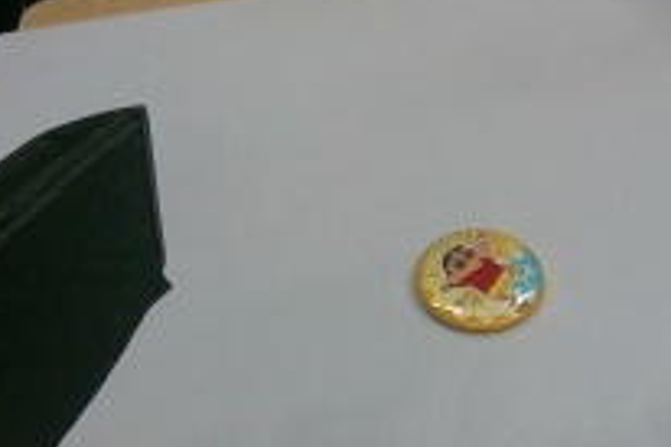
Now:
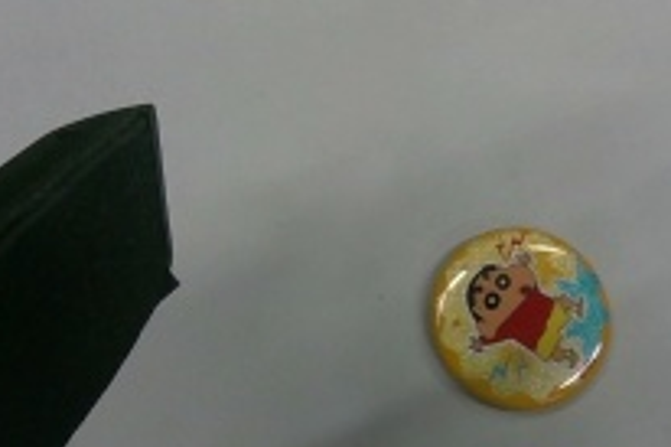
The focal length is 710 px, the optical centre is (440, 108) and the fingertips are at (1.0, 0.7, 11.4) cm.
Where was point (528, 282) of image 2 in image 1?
[486, 256]
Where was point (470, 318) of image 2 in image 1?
[443, 273]
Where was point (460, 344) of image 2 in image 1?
[435, 286]
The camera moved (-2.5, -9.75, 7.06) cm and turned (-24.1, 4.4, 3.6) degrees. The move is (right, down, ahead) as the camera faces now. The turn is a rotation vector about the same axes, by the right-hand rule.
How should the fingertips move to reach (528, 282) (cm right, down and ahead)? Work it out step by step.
In image 1: (486, 256)
Lens distortion: small
With the camera's turn undone = (486, 256) rotated by (24.1, -4.4, -3.6) degrees = (430, -49)
Shift in y = -49 - 282 = -331 px
Pixels from centre = -49 - 108 = -157 px
Depth = (focal length * move down - pixels from centre * move ahead) / shift = (710 * (-9.75) - (-157) * 7.06) / (-331) = (-6922.5 - (-1108.42)) / (-331) = -5814.08 / (-331) = 17.6 cm
Right of the camera = (x - centre x) * depth / focal length = (528 - 440) * 17.6 / 710 = 2.2 cm
Down from the camera = (y - centre y) * depth / focal length = (282 - 108) * 17.6 / 710 = 4.3 cm
From the fingertips = (right, down, depth) - fingertips = (2.2, 4.3, 17.6) - (1.0, 0.7, 11.4) = (1.2, 3.6, 6.2) cm
Would closing now pinch that exact spot? no
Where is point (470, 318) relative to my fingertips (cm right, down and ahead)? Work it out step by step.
In image 1: (443, 273)
Lens distortion: small
With the camera's turn undone = (443, 273) rotated by (24.1, -4.4, -3.6) degrees = (389, -29)
Shift in y = -29 - 318 = -347 px
Pixels from centre = -29 - 108 = -137 px
Depth = (focal length * move down - pixels from centre * move ahead) / shift = (710 * (-9.75) - (-137) * 7.06) / (-347) = (-6922.5 - (-967.22)) / (-347) = -5955.28 / (-347) = 17.2 cm
Right of the camera = (x - centre x) * depth / focal length = (470 - 440) * 17.2 / 710 = 0.7 cm
Down from the camera = (y - centre y) * depth / focal length = (318 - 108) * 17.2 / 710 = 5.1 cm
From the fingertips = (right, down, depth) - fingertips = (0.7, 5.1, 17.2) - (1.0, 0.7, 11.4) = (-0.3, 4.4, 5.8) cm
Would closing now pinch that exact spot? no
